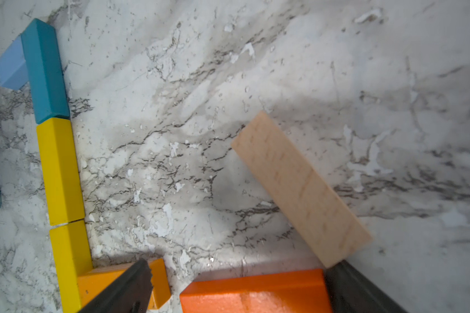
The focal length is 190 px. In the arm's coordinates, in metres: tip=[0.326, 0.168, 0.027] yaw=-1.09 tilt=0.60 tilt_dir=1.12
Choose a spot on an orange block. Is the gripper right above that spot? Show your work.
Orange block: pixel (281, 302)
Spot straight below the gripper: (249, 252)
Error right in the image: about 0.022 m
Error up in the image: about -0.014 m
Image right, in the arm's axes = (cos(yaw), sin(yaw)) = (cos(-1.09), sin(-1.09)) = (0.462, -0.887)
Image up, in the arm's axes = (-sin(yaw), cos(yaw)) = (0.887, 0.462)
Move = error right * image right + error up * image up = 0.022 * (0.462, -0.887) + (-0.014) * (0.887, 0.462) = (-0.002, -0.026) m
New position = tip + move = (0.326, 0.168) + (-0.002, -0.026) = (0.324, 0.142) m
Distance to move = sqrt((-0.002)^2 + (-0.026)^2) = 0.026 m
Lined up (within 0.02 m)? 0.026 >= 0.02, so no
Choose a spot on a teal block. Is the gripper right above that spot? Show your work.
Teal block: pixel (39, 42)
Spot straight below the gripper: (249, 252)
Error right in the image: about -0.201 m
Error up in the image: about 0.157 m
Image right, in the arm's axes = (cos(yaw), sin(yaw)) = (cos(-1.09), sin(-1.09)) = (0.462, -0.887)
Image up, in the arm's axes = (-sin(yaw), cos(yaw)) = (0.887, 0.462)
Move = error right * image right + error up * image up = -0.201 * (0.462, -0.887) + 0.157 * (0.887, 0.462) = (0.046, 0.251) m
New position = tip + move = (0.326, 0.168) + (0.046, 0.251) = (0.372, 0.419) m
Distance to move = sqrt(0.046^2 + 0.251^2) = 0.255 m
Lined up (within 0.02 m)? 0.255 >= 0.02, so no
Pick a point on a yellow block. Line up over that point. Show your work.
Yellow block: pixel (54, 130)
Spot straight below the gripper: (249, 252)
Error right in the image: about -0.182 m
Error up in the image: about 0.079 m
Image right, in the arm's axes = (cos(yaw), sin(yaw)) = (cos(-1.09), sin(-1.09)) = (0.462, -0.887)
Image up, in the arm's axes = (-sin(yaw), cos(yaw)) = (0.887, 0.462)
Move = error right * image right + error up * image up = -0.182 * (0.462, -0.887) + 0.079 * (0.887, 0.462) = (-0.014, 0.198) m
New position = tip + move = (0.326, 0.168) + (-0.014, 0.198) = (0.312, 0.366) m
Distance to move = sqrt((-0.014)^2 + 0.198^2) = 0.198 m
Lined up to begin with (within 0.02 m)? 0.198 >= 0.02, so no
